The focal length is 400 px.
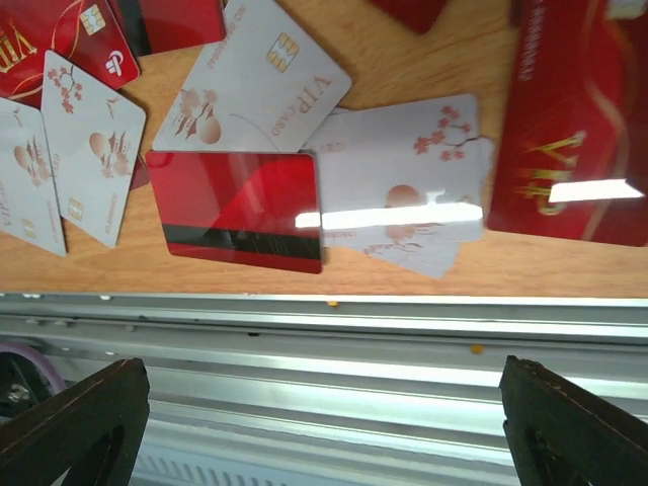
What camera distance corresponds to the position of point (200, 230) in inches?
7.55

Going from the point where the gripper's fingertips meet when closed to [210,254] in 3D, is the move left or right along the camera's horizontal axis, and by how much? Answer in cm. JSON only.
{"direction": "left", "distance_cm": 5.5}

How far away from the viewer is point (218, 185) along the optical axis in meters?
0.18

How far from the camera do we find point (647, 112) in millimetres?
119

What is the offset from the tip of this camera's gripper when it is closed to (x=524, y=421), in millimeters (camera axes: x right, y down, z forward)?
(42, 4, -13)

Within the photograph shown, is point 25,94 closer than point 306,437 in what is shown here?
Yes

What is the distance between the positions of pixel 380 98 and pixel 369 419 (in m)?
0.16

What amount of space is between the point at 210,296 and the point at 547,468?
17.0 centimetres

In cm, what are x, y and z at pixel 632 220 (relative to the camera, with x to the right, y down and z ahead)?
(10.5, -0.7, 13.3)

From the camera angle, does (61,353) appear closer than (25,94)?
No

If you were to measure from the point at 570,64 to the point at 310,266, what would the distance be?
120 millimetres

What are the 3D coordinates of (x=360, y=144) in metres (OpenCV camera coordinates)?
(0.015, -0.036, 0.150)

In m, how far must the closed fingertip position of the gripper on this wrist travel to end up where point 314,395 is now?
0.13

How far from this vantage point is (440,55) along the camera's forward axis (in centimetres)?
13.1

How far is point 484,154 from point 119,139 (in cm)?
15.8

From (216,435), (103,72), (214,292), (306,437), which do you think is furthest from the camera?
(216,435)

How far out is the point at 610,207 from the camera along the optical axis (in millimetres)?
133

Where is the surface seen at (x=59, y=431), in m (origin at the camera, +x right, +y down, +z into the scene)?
(-0.043, 0.031, 0.064)

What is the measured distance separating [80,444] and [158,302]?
0.614ft

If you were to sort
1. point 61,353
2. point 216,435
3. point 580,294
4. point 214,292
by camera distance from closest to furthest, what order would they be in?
1. point 580,294
2. point 214,292
3. point 216,435
4. point 61,353

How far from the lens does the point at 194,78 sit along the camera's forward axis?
0.16 metres

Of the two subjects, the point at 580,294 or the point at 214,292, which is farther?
the point at 214,292

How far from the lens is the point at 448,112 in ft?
0.45

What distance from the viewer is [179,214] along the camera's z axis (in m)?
0.19

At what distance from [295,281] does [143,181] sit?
0.09 metres

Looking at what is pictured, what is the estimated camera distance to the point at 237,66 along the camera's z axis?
15.3cm

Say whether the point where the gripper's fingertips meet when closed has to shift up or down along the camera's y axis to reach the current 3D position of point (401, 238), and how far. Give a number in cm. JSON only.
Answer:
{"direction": "up", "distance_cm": 3.4}
